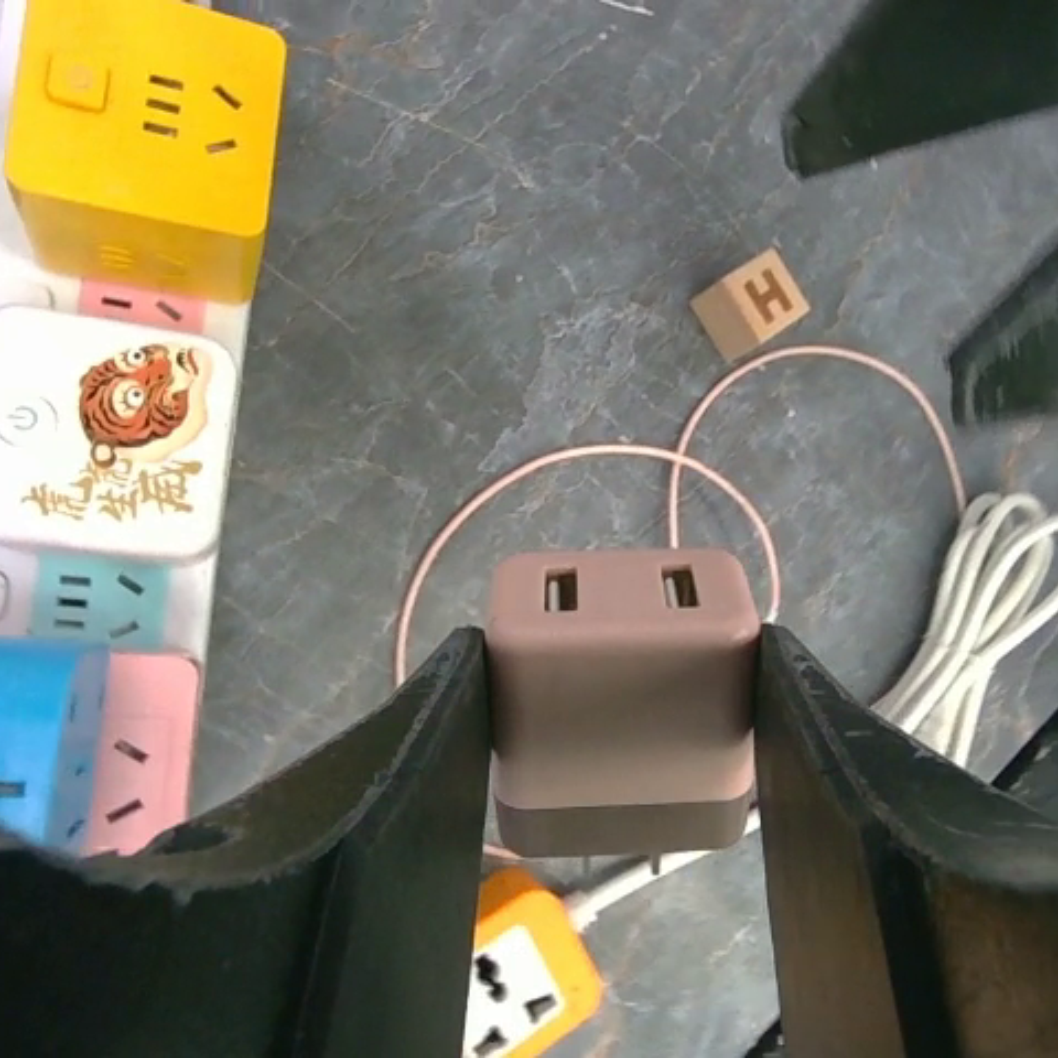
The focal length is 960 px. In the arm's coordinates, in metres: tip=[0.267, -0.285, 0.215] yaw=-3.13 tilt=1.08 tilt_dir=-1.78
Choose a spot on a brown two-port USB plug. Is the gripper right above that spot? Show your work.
Brown two-port USB plug: at (622, 702)
Where the gripper would land: (624, 650)
Error right in the picture ~ -0.004 m
Error up in the picture ~ -0.007 m
Picture right, in the arm's axes = (cos(yaw), sin(yaw)) = (cos(-3.13), sin(-3.13)) = (-1.000, -0.012)
Picture up, in the arm's axes = (-sin(yaw), cos(yaw)) = (0.012, -1.000)
Move = error right * picture right + error up * picture up = -0.004 * (-1.000, -0.012) + (-0.007) * (0.012, -1.000) = (0.004, 0.007) m
New position = tip + move = (0.267, -0.285) + (0.004, 0.007) = (0.271, -0.278) m
Distance to move = sqrt(0.004**2 + 0.007**2) = 0.008 m
Lined up (within 0.02 m)? 0.008 < 0.02, so yes
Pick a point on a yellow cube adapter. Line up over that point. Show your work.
Yellow cube adapter: at (144, 144)
Where the gripper would land: (624, 650)
Error right in the picture ~ -0.084 m
Error up in the picture ~ 0.127 m
Picture right, in the arm's axes = (cos(yaw), sin(yaw)) = (cos(-3.13), sin(-3.13)) = (-1.000, -0.012)
Picture up, in the arm's axes = (-sin(yaw), cos(yaw)) = (0.012, -1.000)
Move = error right * picture right + error up * picture up = -0.084 * (-1.000, -0.012) + 0.127 * (0.012, -1.000) = (0.086, -0.126) m
New position = tip + move = (0.267, -0.285) + (0.086, -0.126) = (0.353, -0.411) m
Distance to move = sqrt(0.086**2 + (-0.126)**2) = 0.153 m
Lined up already (within 0.02 m)? 0.153 >= 0.02, so no
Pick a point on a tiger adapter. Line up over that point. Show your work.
Tiger adapter: at (95, 430)
Where the gripper would land: (624, 650)
Error right in the picture ~ -0.089 m
Error up in the picture ~ 0.054 m
Picture right, in the arm's axes = (cos(yaw), sin(yaw)) = (cos(-3.13), sin(-3.13)) = (-1.000, -0.012)
Picture up, in the arm's axes = (-sin(yaw), cos(yaw)) = (0.012, -1.000)
Move = error right * picture right + error up * picture up = -0.089 * (-1.000, -0.012) + 0.054 * (0.012, -1.000) = (0.090, -0.053) m
New position = tip + move = (0.267, -0.285) + (0.090, -0.053) = (0.357, -0.338) m
Distance to move = sqrt(0.090**2 + (-0.053)**2) = 0.104 m
Lined up already (within 0.02 m)? 0.104 >= 0.02, so no
